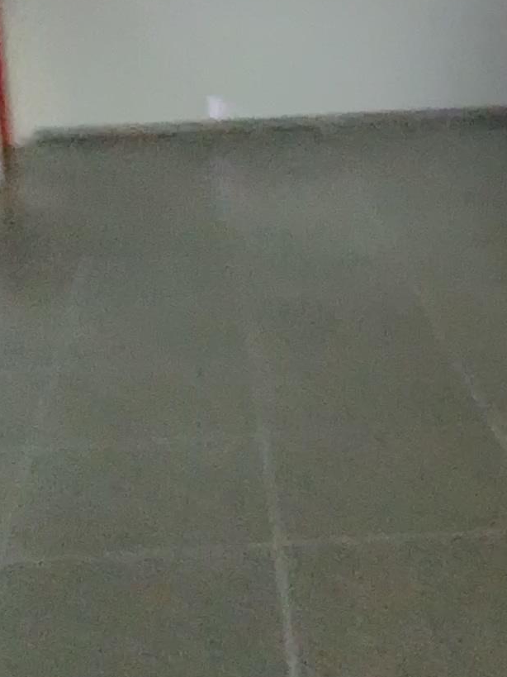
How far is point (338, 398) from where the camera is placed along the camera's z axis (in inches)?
166

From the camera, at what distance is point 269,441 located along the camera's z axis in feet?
12.8

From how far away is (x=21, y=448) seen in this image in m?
3.93

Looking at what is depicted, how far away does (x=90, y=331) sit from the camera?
16.1 ft

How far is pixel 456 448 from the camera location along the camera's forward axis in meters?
3.82

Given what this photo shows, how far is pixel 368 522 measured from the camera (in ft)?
11.2

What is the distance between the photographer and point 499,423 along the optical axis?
3981 millimetres

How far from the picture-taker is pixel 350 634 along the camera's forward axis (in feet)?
9.62
